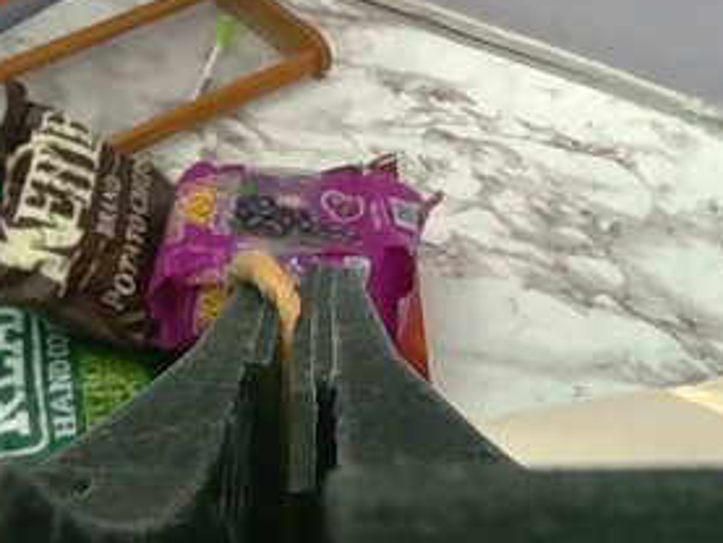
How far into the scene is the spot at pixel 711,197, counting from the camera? Its depth is about 737 millimeters.
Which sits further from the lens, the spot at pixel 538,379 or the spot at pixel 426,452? The spot at pixel 538,379.
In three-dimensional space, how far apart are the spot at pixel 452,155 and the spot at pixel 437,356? I'd say 200 millimeters.
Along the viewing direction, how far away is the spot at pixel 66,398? 571 millimeters from the camera.
